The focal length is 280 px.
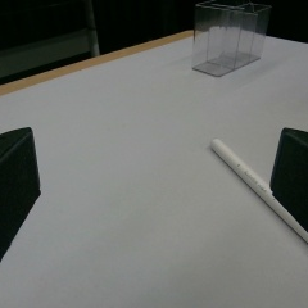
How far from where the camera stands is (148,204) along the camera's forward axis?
247 millimetres

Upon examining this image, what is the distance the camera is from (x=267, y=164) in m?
0.29

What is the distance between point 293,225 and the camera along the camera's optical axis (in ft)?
0.72

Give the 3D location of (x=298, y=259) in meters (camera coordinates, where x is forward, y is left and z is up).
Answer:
(0.202, -0.102, -0.075)

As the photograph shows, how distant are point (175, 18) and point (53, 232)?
1481mm

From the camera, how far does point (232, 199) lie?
25.0 centimetres

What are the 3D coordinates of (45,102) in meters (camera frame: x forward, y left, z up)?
(0.419, 0.167, 0.080)

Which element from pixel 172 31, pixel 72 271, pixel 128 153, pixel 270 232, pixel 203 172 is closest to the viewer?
pixel 72 271

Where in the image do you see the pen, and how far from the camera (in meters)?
[261,186], 0.246 meters

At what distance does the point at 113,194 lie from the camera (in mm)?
258

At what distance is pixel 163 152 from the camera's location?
308mm

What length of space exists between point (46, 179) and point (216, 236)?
17.3 centimetres

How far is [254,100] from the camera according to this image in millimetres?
394

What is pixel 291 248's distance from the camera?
0.21 metres

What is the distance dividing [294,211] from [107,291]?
0.14 metres

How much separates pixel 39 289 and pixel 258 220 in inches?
6.87

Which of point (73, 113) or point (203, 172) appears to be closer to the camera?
point (203, 172)

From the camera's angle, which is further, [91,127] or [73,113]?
[73,113]
